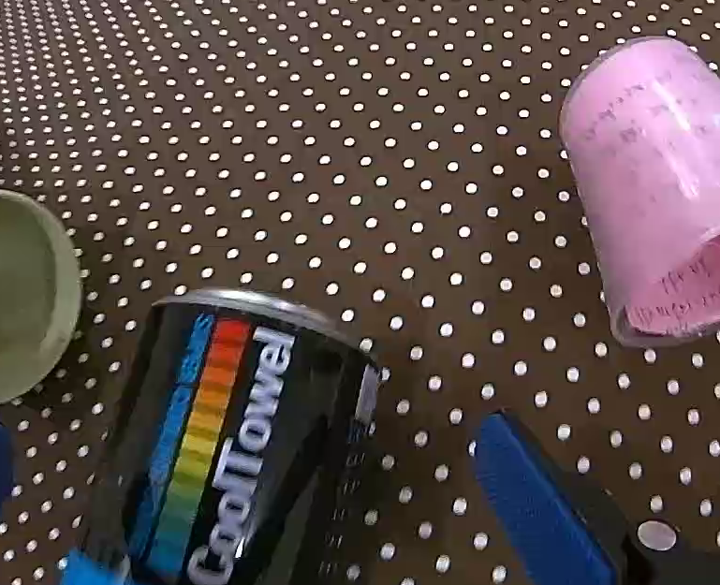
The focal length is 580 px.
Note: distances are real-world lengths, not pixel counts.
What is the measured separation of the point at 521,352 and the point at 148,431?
109 mm

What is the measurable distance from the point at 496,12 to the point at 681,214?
0.145 meters

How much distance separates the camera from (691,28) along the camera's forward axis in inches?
7.83

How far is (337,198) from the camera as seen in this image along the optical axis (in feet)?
0.678

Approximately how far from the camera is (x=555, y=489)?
0.298 feet

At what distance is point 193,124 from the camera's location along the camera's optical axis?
240 mm

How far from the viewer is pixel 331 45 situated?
0.782 ft

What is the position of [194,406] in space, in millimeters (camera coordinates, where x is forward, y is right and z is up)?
(115, -34, -24)

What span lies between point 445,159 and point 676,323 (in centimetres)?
9.9

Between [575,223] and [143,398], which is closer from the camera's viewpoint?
[143,398]

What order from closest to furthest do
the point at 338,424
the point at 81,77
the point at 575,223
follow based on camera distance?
the point at 338,424 < the point at 575,223 < the point at 81,77

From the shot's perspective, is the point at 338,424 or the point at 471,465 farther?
the point at 471,465

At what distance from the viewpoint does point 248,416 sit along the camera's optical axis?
0.116 meters

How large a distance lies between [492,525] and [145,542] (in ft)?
0.311

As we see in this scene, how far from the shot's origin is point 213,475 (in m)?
0.110

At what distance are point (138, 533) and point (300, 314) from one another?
2.37 inches

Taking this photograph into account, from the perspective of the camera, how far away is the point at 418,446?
16.6cm

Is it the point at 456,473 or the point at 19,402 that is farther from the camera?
the point at 19,402

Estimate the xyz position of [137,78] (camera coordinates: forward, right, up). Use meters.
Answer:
(0.262, -0.110, 0.109)

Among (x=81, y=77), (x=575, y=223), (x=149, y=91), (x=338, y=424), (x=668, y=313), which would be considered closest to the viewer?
(x=338, y=424)

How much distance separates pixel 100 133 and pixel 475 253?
0.186 meters

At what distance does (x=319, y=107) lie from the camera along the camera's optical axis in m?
0.227

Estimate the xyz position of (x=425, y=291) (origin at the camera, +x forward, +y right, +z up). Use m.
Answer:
(0.185, 0.021, 0.000)
